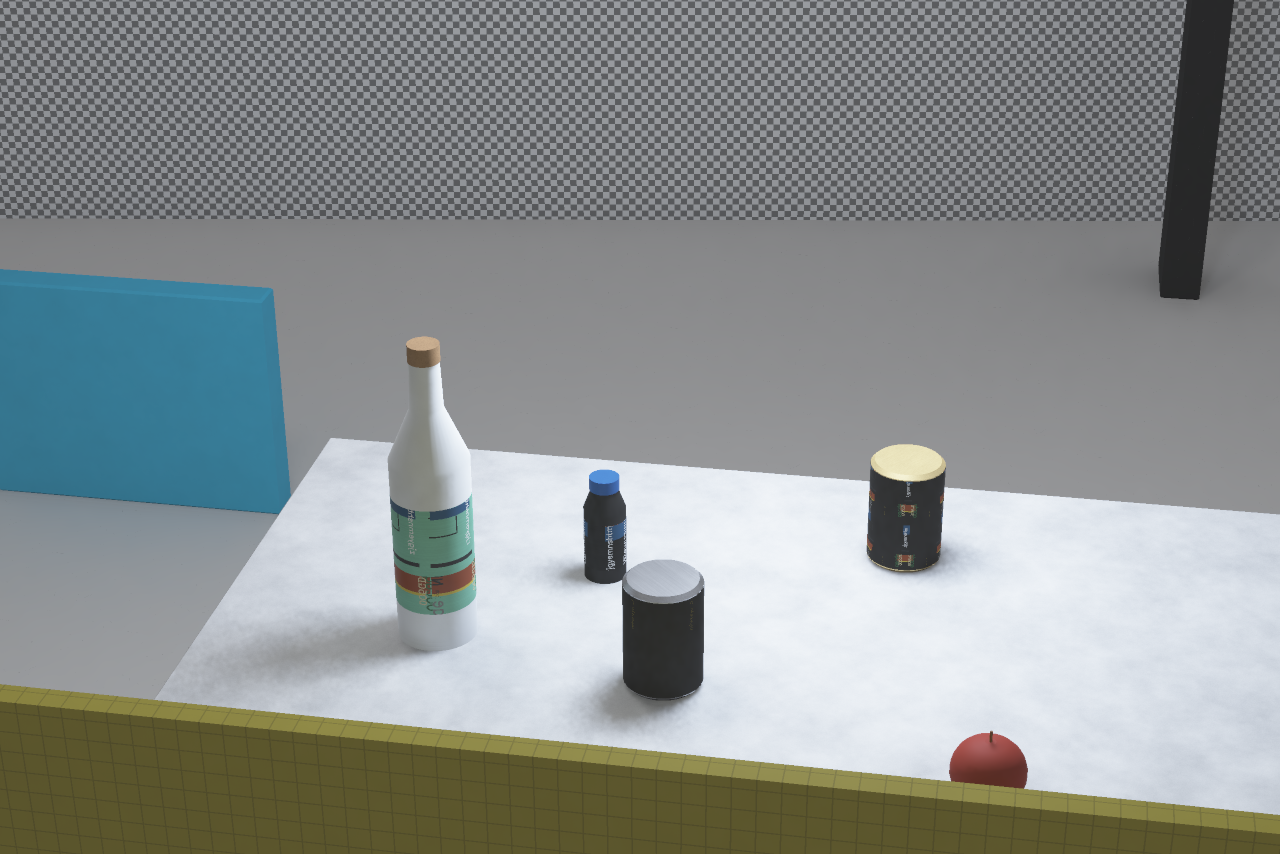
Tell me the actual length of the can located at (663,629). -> 0.13 metres.
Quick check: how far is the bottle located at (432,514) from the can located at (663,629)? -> 0.24 metres.
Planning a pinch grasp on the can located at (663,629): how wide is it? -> 0.07 metres.
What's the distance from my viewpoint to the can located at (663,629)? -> 1.99 metres.
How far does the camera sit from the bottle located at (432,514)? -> 2.04 metres.
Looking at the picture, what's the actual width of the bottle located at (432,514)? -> 0.07 metres.
